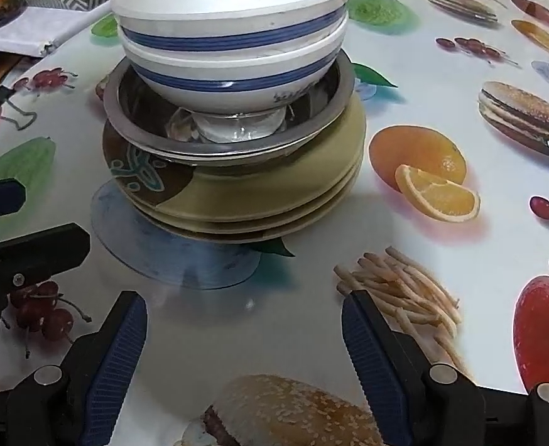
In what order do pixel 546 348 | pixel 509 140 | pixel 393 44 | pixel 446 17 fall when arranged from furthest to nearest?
pixel 446 17 > pixel 393 44 > pixel 509 140 > pixel 546 348

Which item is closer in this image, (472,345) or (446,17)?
(472,345)

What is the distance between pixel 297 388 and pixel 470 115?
8.96 inches

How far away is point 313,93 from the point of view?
0.186 meters

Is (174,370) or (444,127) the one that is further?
(444,127)

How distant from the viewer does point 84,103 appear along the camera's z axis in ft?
0.907

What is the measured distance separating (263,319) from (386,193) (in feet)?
0.333

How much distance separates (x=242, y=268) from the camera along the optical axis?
19.2 centimetres

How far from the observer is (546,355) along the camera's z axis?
0.156m

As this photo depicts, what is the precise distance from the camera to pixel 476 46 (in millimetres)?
322

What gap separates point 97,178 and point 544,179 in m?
0.305

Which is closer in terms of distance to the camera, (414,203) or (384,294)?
(384,294)

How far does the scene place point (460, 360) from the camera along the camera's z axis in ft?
0.526

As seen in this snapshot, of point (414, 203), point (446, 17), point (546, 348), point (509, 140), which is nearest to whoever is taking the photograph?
point (546, 348)

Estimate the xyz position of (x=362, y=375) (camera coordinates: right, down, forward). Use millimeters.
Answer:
(25, 43, 102)

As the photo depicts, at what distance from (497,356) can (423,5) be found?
38.3 centimetres

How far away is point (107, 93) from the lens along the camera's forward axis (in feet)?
0.588

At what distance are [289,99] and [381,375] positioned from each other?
0.122m

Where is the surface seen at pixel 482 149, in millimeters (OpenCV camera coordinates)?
(145, -48, 237)

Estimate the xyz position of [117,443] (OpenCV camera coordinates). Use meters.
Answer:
(-0.067, 0.099, 0.141)

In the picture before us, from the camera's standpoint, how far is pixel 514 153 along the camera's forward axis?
23.6cm

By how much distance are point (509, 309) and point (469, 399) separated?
132 millimetres

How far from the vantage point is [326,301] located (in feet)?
0.595
